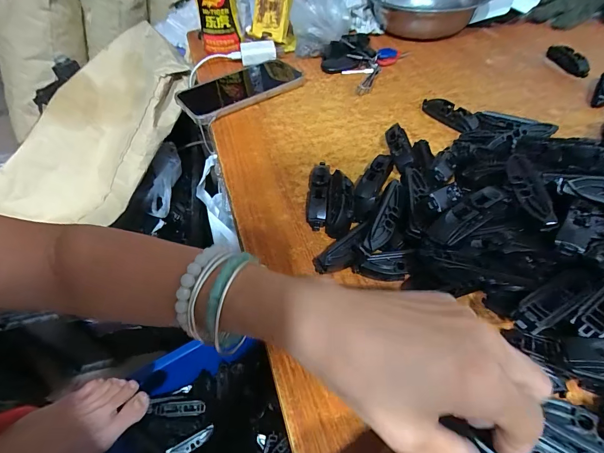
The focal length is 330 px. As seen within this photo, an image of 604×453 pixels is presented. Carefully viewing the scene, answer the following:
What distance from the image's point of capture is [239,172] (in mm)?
348

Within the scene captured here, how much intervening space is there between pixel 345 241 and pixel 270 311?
0.11m

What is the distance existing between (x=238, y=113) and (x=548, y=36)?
0.53 metres

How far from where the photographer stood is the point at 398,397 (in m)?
0.14

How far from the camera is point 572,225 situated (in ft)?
0.69

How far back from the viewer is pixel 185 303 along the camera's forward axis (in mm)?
186

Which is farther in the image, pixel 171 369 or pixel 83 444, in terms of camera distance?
pixel 171 369

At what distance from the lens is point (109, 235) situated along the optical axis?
22.6cm

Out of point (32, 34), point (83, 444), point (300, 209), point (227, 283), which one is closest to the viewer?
point (227, 283)

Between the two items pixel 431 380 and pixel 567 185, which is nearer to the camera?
pixel 431 380

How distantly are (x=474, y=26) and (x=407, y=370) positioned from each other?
2.062ft

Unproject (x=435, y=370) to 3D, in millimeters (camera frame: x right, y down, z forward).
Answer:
(54, 58, 131)

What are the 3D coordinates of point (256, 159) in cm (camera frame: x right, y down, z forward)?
(-5.0, -7.4, 36.2)

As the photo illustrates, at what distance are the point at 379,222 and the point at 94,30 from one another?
1.39 metres

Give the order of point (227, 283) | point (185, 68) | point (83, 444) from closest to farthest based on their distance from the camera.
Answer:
point (227, 283), point (83, 444), point (185, 68)

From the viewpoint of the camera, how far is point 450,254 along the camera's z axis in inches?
8.89

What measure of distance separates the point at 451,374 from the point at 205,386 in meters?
0.53

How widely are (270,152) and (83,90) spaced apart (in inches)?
22.95

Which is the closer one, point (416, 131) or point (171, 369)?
point (416, 131)

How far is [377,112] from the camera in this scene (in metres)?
0.41

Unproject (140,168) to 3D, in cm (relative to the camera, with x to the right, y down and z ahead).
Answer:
(-32.4, -11.5, 65.7)

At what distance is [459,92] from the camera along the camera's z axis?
43.8 cm

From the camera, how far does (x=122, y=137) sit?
0.69 m
